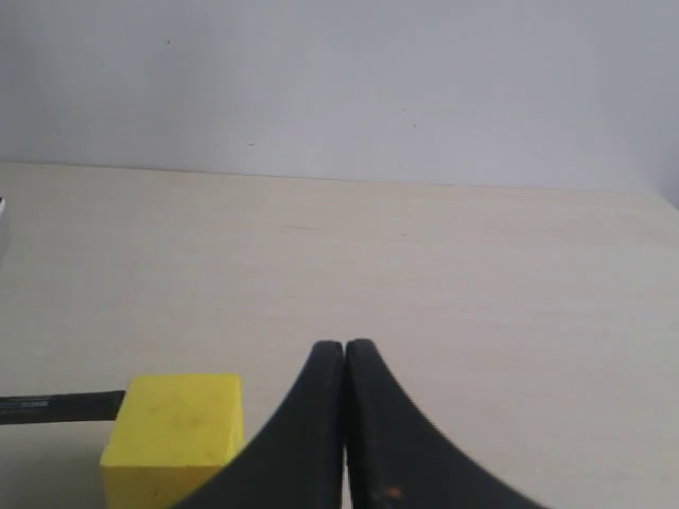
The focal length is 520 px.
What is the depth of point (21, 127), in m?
0.653
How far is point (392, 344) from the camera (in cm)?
39.6
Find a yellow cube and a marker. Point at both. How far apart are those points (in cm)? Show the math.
Yellow cube: at (175, 429), depth ≈ 23.2 cm
Marker: at (58, 405), depth ≈ 25.1 cm
Gap in the image plane ≈ 6.1 cm
Depth gap = 25.1 - 23.2 = 1.9 cm
Total distance = sqrt(gap in the image plane^2 + depth gap^2) = sqrt(6.1^2 + 1.9^2) = 6.4 cm
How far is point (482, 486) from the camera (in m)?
0.065
